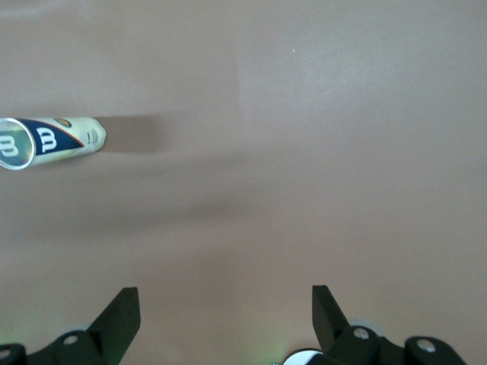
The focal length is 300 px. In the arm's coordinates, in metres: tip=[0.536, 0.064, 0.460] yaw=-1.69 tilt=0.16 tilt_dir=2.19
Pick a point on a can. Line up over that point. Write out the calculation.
Can: pixel (31, 142)
Going straight down, the gripper lands at: (264, 162)
Offset right in the picture ≈ -0.341 m
Offset up in the picture ≈ 0.061 m
Picture right, in the arm's axes = (cos(yaw), sin(yaw)) = (cos(-1.69), sin(-1.69)) = (-0.119, -0.993)
Picture up, in the arm's axes = (-sin(yaw), cos(yaw)) = (0.993, -0.119)
Move = offset right · picture right + offset up · picture up = -0.341 · (-0.119, -0.993) + 0.061 · (0.993, -0.119) = (0.101, 0.331) m
New position = tip + move = (0.536, 0.064) + (0.101, 0.331) = (0.637, 0.395) m
Length of the move = √(0.101² + 0.331²) = 0.346 m
Lined up before the move (within 0.02 m)? 0.346 ≥ 0.02, so no
